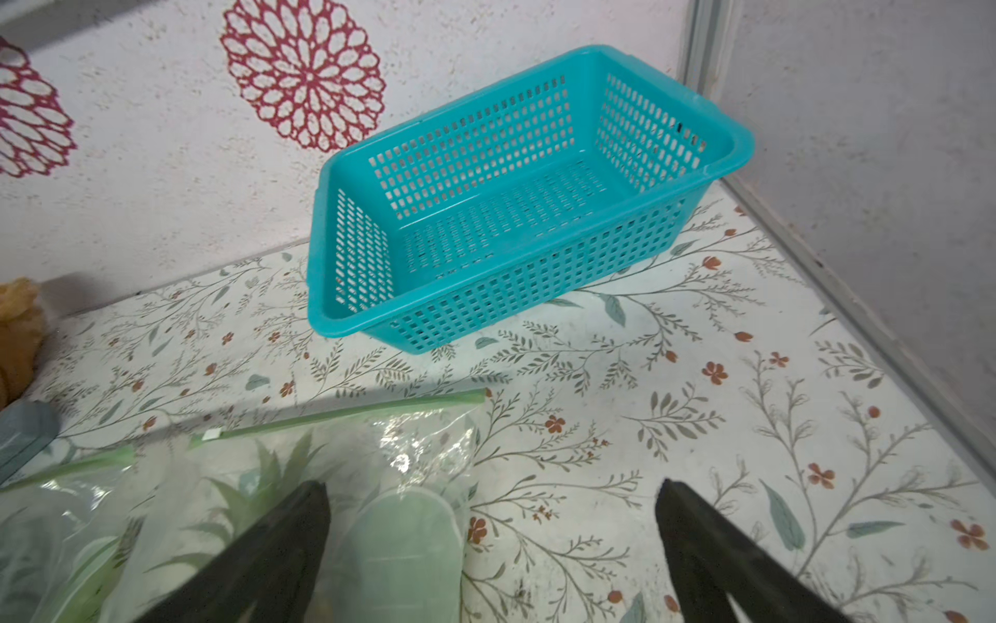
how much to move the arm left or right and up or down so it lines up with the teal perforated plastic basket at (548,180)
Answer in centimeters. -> 6.7 to the right, 2.1 up
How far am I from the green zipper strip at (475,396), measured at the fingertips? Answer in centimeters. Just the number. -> 17.3
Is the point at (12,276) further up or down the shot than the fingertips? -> Up.
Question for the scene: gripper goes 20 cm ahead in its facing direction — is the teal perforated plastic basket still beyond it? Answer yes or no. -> Yes.
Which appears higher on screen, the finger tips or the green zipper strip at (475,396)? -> The green zipper strip at (475,396).
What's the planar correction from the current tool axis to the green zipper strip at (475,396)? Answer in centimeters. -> 1.6 to the left, 9.0 down
